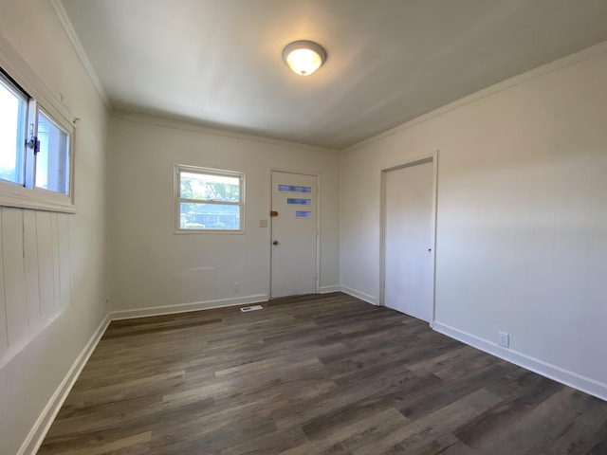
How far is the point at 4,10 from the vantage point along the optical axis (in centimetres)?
111

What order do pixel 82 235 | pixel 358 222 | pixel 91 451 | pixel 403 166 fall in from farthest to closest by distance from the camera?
pixel 358 222
pixel 403 166
pixel 82 235
pixel 91 451

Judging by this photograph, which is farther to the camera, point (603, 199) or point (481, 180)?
point (481, 180)

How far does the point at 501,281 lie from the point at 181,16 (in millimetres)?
3435

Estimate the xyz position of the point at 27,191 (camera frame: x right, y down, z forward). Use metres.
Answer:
(-1.49, -0.20, 1.33)

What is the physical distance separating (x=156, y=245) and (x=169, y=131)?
5.20 ft

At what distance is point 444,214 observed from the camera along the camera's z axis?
9.47 ft

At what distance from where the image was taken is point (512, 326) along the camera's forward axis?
2.30 metres

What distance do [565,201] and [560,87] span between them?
94cm

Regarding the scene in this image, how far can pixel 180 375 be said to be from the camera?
203 cm

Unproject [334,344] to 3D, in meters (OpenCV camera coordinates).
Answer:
(0.32, 1.23, 2.58)

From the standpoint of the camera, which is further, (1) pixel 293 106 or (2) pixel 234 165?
(2) pixel 234 165

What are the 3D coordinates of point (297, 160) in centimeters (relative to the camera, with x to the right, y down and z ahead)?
(-11, -116, 427)

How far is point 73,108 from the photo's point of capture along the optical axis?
76.7 inches

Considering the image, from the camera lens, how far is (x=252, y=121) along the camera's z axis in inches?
133

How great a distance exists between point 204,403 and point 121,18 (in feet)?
8.94

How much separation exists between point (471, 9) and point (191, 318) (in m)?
4.03

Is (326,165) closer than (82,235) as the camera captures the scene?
No

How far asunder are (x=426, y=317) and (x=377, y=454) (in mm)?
2231

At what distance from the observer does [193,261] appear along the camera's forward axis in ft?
11.6

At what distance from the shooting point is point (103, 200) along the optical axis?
288 cm

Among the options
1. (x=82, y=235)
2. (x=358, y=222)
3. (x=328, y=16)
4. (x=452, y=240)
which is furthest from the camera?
(x=358, y=222)

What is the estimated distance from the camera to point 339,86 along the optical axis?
2.49 metres
